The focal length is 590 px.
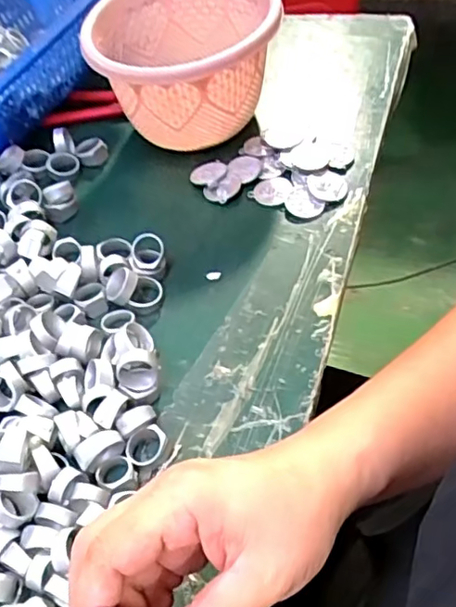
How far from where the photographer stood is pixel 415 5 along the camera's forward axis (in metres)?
2.015

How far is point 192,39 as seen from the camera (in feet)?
1.744

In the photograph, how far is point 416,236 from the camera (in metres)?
1.442

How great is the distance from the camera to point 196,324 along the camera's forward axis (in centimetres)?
39.3

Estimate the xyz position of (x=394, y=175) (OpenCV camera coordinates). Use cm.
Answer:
(43.3, -32.6, 161.6)

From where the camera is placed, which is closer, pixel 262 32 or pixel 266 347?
pixel 266 347

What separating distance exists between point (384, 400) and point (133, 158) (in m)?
0.316

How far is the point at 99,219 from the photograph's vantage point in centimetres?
46.8

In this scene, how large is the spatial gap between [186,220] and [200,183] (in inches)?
1.39

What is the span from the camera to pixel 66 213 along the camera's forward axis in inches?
18.50

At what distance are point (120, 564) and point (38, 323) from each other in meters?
0.199

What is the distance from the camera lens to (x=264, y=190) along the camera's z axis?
46.3 cm

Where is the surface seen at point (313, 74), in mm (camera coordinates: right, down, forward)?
(76, -203, 565)

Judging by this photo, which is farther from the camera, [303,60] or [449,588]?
[303,60]

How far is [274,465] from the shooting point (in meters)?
0.232

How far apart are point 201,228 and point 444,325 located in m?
0.199

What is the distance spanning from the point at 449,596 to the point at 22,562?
20.4cm

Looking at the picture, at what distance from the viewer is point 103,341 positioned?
380 mm

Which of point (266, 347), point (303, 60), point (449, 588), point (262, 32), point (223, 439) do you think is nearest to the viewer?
point (449, 588)

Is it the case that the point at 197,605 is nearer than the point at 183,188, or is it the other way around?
the point at 197,605

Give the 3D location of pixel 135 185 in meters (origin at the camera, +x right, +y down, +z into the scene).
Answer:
(-0.074, -0.092, 0.482)

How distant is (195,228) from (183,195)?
0.123ft

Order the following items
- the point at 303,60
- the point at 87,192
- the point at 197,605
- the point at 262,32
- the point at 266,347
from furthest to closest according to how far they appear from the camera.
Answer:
the point at 303,60 > the point at 87,192 > the point at 262,32 > the point at 266,347 > the point at 197,605
